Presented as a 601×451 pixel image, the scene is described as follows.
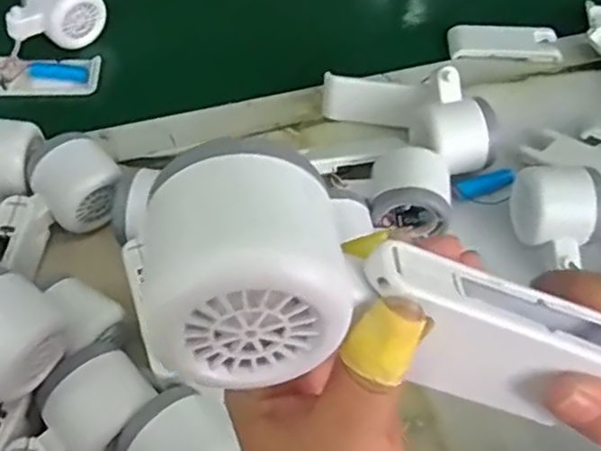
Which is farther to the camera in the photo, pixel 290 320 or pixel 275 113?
pixel 275 113

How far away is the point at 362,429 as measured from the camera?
216mm

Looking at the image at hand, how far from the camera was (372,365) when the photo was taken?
21.0 cm

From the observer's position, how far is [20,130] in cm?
49.7

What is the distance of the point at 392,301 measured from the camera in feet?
0.679

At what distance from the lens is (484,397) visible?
242 millimetres

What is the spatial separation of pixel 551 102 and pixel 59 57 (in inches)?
17.51

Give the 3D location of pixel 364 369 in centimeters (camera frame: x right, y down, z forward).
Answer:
(2.0, 4.4, 21.1)

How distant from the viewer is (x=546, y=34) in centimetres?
64.4

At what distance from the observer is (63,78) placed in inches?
23.14

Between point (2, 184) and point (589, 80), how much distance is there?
1.655 ft

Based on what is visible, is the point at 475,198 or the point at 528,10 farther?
the point at 528,10

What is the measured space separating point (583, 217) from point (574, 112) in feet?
0.484

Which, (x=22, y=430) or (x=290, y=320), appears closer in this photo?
(x=290, y=320)

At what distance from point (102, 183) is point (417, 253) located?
32.1 centimetres

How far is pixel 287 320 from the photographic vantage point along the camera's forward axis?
0.622ft

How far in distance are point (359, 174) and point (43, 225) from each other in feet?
0.767

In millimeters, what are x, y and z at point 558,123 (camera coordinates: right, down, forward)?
(225, -89, 592)

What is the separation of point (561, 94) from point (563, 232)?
176 millimetres

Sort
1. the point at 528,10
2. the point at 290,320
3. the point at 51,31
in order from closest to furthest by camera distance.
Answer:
the point at 290,320
the point at 51,31
the point at 528,10

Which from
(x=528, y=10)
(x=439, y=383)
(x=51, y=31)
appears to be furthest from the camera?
(x=528, y=10)

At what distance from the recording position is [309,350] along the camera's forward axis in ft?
0.649

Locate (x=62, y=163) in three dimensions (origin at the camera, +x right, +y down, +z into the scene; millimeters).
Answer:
(-170, -44, 484)
